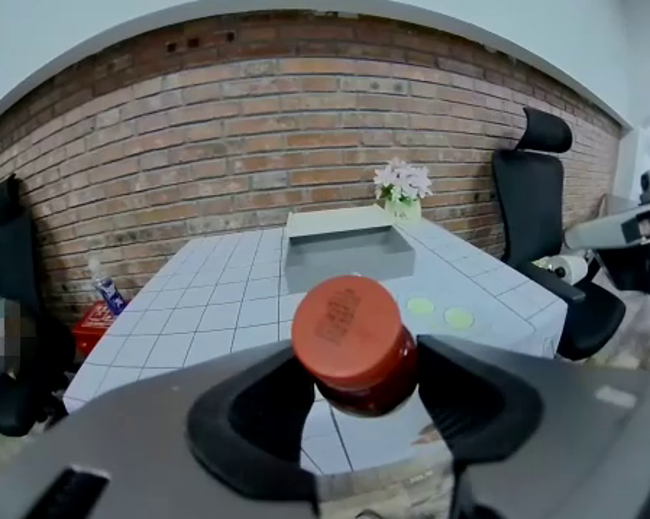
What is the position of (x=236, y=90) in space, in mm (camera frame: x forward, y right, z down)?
(525, -281, -489)

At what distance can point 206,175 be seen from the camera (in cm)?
62.9

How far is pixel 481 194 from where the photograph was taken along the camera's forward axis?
0.78 meters

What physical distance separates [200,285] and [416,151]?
76.5 cm

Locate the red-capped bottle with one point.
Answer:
(353, 343)

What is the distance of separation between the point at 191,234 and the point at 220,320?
1.608 feet

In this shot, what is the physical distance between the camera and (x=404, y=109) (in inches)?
23.53

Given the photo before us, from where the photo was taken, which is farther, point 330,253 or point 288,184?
point 288,184

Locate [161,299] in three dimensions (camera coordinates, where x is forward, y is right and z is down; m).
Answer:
(0.405, -0.332, 0.088)

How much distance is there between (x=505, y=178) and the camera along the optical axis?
64.5 cm

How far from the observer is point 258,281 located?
446 millimetres

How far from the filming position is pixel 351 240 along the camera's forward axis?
0.50 meters

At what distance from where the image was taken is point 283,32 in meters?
0.45

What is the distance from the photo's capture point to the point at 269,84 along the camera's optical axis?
1.736ft

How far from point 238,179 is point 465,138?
0.85 m

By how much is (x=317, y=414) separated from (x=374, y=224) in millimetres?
383

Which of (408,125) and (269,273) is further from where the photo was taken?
(408,125)

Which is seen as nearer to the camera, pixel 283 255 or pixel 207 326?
pixel 207 326
